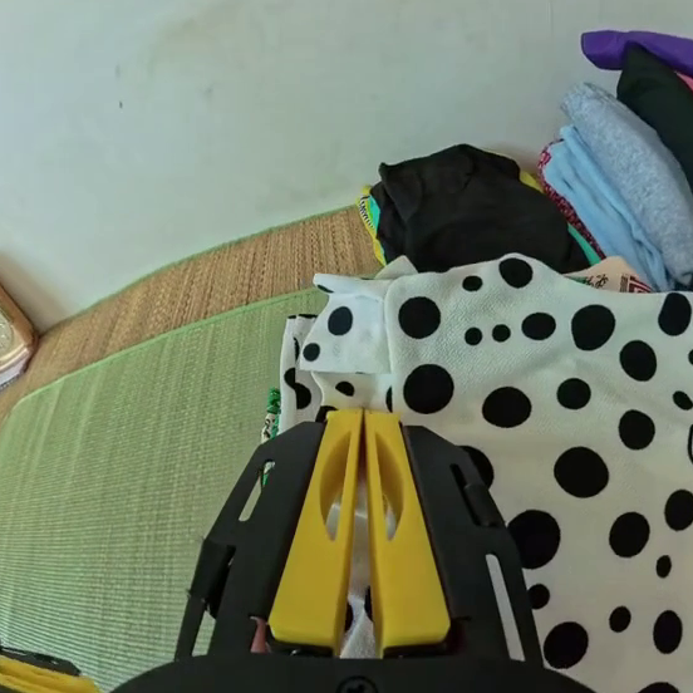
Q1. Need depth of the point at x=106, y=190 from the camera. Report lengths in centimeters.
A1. Looks like 77.1 centimeters.

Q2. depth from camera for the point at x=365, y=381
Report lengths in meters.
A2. Its depth is about 0.339 meters.

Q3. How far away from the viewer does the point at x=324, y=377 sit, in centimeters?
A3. I'd say 34.9 centimeters.

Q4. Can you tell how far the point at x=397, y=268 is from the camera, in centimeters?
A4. It's about 39.3 centimeters away.

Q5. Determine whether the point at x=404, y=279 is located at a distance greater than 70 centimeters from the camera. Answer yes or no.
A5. No

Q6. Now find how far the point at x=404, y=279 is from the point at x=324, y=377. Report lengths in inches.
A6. 4.8 inches or so.

